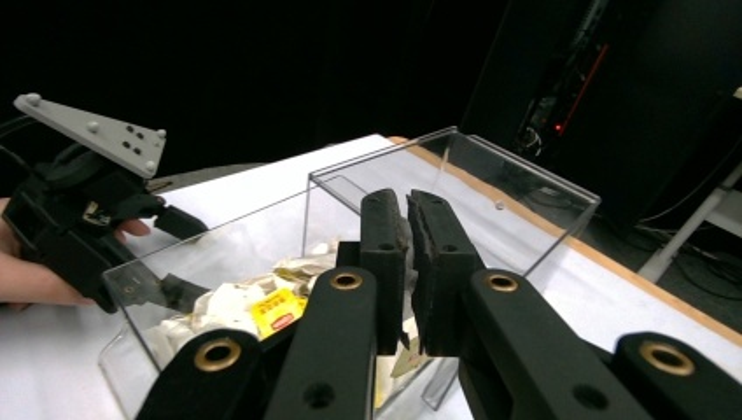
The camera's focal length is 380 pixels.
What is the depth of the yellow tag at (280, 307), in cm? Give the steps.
Physical span ≈ 2.9 cm
Edges: (256, 323), (298, 297)
Span in pixels = sqrt((298 - 256)^2 + (323 - 297)^2) = 49 px
Distance = focal length * physical span / span in pixels = 380 * 2.9 / 49 = 22.5 cm
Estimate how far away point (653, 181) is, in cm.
134.5
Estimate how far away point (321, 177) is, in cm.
27.3
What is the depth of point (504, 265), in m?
0.381
